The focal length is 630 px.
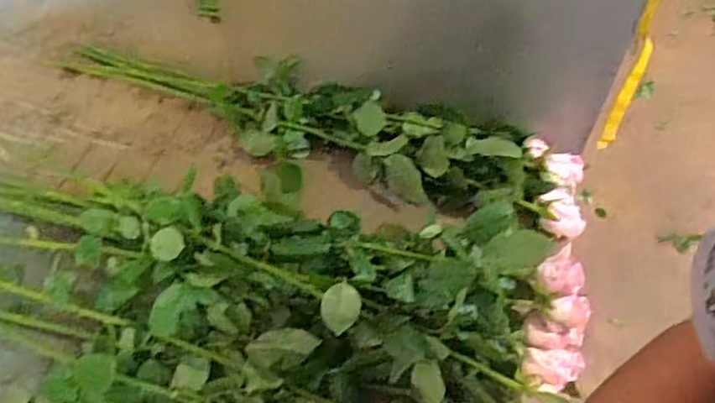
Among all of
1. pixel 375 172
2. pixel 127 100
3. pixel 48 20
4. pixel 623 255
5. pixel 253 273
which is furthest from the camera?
pixel 623 255

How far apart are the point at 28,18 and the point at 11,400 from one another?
0.650m

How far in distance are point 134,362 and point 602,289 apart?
4.035ft

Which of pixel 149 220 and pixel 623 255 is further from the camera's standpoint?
pixel 623 255

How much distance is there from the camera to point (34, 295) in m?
0.693

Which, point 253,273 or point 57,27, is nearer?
point 253,273

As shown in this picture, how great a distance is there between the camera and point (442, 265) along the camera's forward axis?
0.666 m

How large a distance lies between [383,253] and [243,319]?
0.557ft

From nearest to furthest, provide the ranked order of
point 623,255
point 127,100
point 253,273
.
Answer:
point 253,273
point 127,100
point 623,255

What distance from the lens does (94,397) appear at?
24.60 inches

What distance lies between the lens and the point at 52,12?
1.036 m

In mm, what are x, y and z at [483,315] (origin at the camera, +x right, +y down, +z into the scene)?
(126, 113, 631)

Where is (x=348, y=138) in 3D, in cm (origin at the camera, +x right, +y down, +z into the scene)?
(-1.2, -8.5, 85.2)

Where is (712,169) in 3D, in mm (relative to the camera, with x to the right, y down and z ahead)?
(974, -89, 1738)

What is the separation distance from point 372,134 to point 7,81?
56.8 centimetres

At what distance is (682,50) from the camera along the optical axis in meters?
2.046

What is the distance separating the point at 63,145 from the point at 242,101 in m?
0.248

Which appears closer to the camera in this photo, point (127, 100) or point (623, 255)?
point (127, 100)

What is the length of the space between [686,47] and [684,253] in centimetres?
81.8

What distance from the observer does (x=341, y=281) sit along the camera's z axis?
636mm

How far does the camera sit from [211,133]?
2.880 feet

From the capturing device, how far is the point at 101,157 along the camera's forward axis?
84.9cm

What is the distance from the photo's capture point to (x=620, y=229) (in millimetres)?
1651
